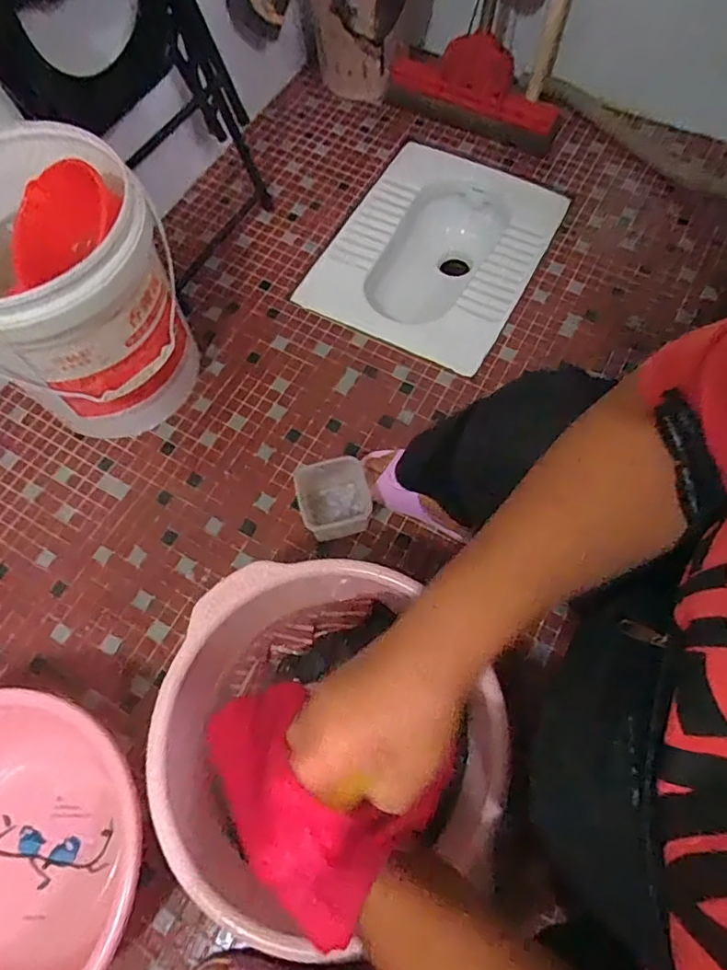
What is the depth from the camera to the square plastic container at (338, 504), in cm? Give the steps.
Edges: (325, 460), (343, 538)
True span parallel to the image plane ≈ 12.3 cm
Apparent span = sqrt((343 - 325)^2 + (538 - 460)^2) = 80 px
Focal length ≈ 560 px
Distance from the camera = focal length * true span / apparent span = 560 * 12.3 / 80 = 86.1 cm
